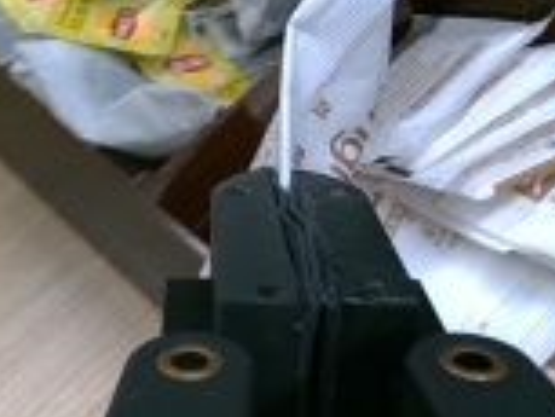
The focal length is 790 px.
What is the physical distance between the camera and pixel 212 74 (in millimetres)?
207

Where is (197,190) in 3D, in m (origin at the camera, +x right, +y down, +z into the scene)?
(-0.019, -0.004, 0.185)

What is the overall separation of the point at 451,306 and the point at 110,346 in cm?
8.7

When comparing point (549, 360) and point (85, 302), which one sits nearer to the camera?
point (549, 360)

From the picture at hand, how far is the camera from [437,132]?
0.645 ft

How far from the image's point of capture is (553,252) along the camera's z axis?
182 mm

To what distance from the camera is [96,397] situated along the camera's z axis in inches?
7.84

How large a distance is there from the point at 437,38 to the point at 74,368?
0.454 feet

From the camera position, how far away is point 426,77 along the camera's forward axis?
0.215 meters

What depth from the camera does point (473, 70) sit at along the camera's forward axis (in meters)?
0.208

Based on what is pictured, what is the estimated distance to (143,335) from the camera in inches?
8.14

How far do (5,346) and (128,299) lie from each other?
3.4cm

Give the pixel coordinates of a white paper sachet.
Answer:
(346, 34)

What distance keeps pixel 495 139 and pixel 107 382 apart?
11.4 centimetres

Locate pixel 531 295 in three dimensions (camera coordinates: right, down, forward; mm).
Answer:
(58, 20, 187)

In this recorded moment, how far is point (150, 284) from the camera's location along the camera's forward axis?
19.8 centimetres
